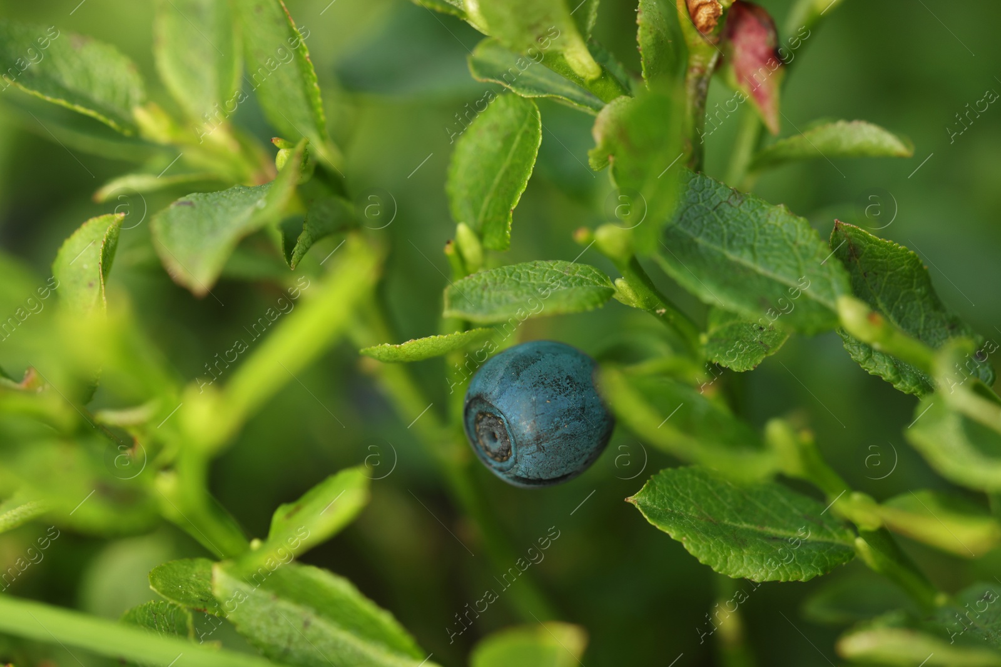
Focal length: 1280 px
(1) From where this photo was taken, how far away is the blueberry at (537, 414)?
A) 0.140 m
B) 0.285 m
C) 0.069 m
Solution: C
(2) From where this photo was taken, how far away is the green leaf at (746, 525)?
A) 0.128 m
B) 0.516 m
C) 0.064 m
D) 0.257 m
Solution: C
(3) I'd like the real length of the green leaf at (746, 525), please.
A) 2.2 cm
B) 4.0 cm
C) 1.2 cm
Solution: C
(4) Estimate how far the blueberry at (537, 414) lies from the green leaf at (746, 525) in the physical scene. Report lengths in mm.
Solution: 13 mm
